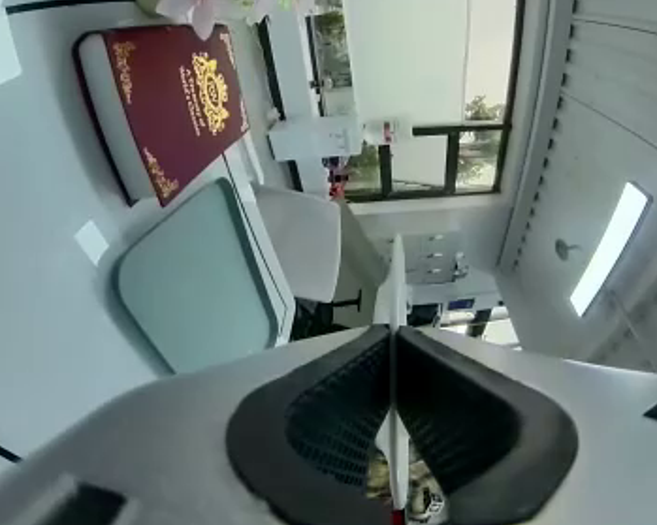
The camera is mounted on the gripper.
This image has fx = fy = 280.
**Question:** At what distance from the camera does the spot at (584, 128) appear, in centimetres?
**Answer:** Approximately 168.9 cm.

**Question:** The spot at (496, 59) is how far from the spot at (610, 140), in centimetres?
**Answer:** Approximately 148.5 cm.

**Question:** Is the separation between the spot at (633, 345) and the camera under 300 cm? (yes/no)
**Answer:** Yes.

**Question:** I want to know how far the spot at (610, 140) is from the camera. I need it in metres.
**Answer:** Approximately 1.414 m.

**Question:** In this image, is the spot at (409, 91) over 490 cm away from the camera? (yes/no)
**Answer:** No.

